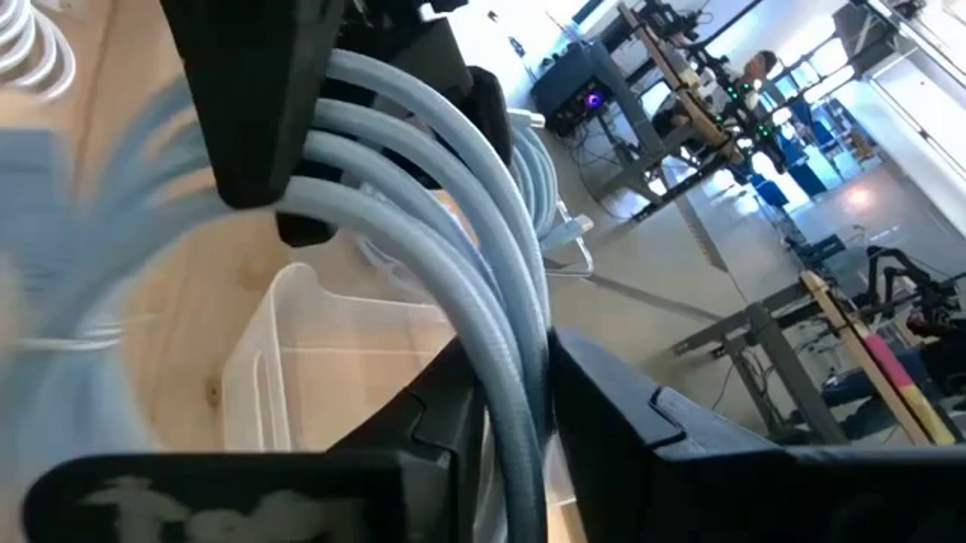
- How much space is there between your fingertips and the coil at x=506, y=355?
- 0.025 m
